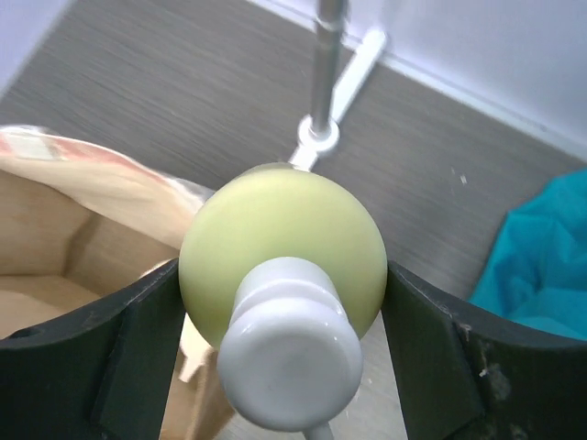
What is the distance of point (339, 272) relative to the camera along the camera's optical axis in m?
0.12

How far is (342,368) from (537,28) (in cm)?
49.6

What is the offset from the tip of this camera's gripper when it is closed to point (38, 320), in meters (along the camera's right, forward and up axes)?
(-0.236, 0.191, -0.074)

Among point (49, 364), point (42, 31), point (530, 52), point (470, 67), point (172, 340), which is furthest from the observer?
point (42, 31)

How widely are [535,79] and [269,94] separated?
363 mm

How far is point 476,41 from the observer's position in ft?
1.52

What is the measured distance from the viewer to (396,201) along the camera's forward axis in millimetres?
509

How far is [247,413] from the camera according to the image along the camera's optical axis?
84 millimetres

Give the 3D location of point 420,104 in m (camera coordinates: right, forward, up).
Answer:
(0.196, 0.533, 0.177)

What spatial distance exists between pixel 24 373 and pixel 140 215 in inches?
16.15

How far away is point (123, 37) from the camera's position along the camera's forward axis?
59.0 cm

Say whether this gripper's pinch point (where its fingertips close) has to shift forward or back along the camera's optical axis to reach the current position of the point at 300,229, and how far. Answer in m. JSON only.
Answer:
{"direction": "back", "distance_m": 0.033}

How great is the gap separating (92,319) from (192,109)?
0.52 meters

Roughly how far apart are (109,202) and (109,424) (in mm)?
380

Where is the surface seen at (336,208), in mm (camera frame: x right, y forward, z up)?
(16, 122, 5)

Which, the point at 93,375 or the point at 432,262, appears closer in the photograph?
the point at 93,375

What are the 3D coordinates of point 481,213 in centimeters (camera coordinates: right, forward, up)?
(26.9, 49.7, 1.5)

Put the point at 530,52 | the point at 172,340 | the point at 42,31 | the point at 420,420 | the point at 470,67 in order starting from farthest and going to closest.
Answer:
the point at 42,31 > the point at 470,67 > the point at 530,52 > the point at 172,340 > the point at 420,420

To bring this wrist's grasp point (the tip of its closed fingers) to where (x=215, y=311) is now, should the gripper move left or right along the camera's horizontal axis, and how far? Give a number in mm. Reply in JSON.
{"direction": "left", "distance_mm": 22}

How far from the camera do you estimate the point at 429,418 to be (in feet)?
0.31

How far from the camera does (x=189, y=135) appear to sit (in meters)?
0.55

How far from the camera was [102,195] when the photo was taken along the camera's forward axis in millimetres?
396

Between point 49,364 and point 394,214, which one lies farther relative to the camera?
point 394,214

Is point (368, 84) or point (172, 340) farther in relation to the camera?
point (368, 84)

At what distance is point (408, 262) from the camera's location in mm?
492

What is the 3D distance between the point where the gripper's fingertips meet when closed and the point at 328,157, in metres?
0.40

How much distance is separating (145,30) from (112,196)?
354 millimetres
